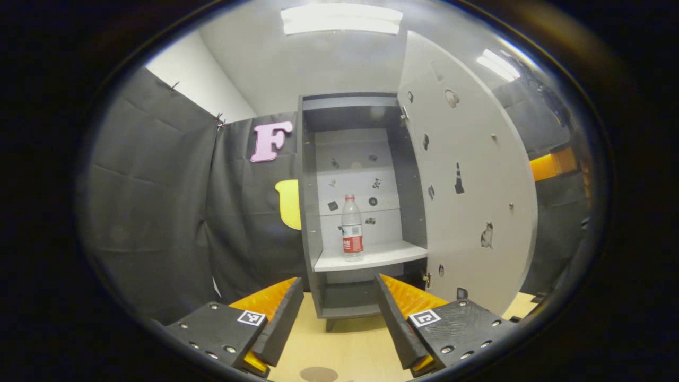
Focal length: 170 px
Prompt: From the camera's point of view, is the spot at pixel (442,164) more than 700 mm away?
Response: nope

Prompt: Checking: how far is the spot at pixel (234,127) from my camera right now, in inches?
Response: 40.2 in

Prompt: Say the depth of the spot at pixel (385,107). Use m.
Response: 0.560 m

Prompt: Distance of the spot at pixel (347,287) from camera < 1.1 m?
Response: yep

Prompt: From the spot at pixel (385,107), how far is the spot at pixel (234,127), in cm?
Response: 108.6 cm

